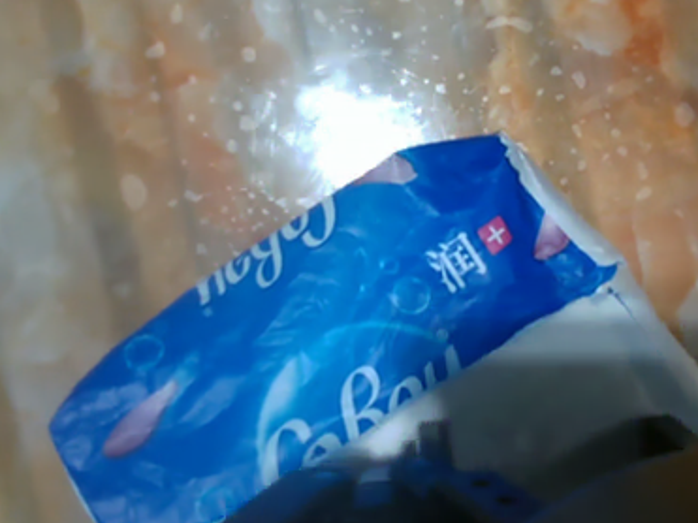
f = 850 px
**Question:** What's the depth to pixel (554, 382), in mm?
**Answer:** I'd estimate 210 mm.

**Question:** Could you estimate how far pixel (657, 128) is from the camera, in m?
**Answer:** Around 0.250 m.

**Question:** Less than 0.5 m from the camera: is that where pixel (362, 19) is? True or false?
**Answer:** true

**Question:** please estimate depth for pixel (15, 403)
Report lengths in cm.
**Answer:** Estimated at 26.3 cm.

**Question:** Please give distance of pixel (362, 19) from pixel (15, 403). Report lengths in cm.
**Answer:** They're about 15.5 cm apart.

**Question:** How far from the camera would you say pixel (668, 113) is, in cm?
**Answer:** Looks like 25.0 cm.

